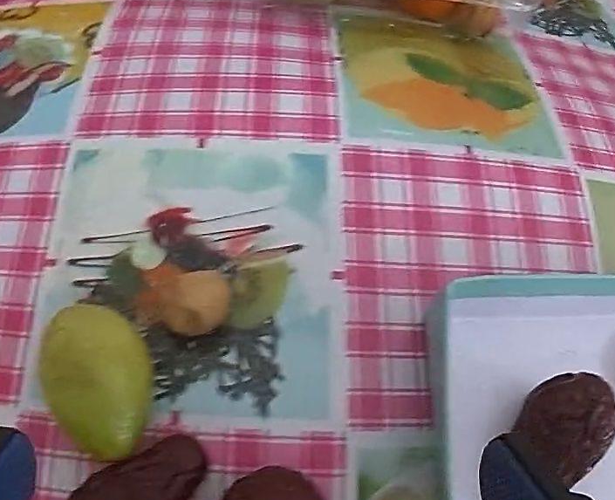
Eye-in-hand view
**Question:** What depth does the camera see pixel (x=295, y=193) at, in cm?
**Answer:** about 22.8 cm

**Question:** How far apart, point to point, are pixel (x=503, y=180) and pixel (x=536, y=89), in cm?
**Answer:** about 8.0 cm

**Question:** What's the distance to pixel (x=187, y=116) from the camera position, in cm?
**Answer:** about 24.1 cm

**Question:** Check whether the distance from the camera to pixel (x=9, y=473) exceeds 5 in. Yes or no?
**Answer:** no

